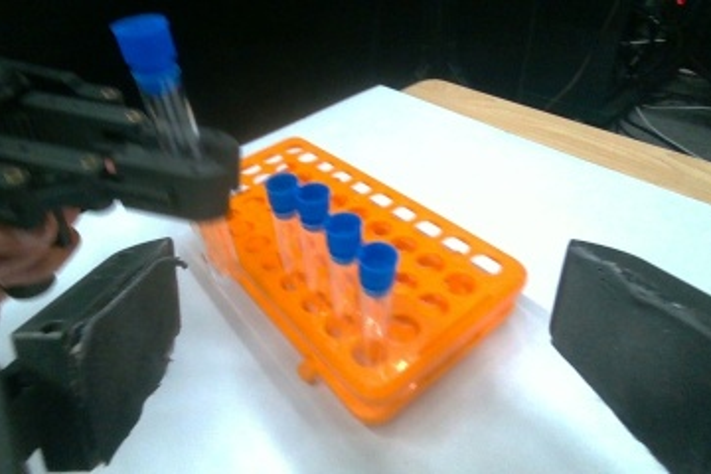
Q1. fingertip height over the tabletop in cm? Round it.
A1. 15 cm

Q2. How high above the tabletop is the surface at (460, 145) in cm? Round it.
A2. 0 cm

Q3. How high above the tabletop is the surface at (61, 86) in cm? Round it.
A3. 18 cm

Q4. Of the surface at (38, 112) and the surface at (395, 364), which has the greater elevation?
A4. the surface at (38, 112)

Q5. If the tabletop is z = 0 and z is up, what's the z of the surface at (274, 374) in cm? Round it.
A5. 0 cm

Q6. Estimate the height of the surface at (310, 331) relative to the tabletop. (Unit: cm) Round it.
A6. 5 cm

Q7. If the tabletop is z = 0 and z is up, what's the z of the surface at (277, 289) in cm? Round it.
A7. 5 cm

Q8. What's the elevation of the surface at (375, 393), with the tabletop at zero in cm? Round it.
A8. 5 cm

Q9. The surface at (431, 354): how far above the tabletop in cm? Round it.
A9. 4 cm

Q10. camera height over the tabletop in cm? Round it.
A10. 23 cm

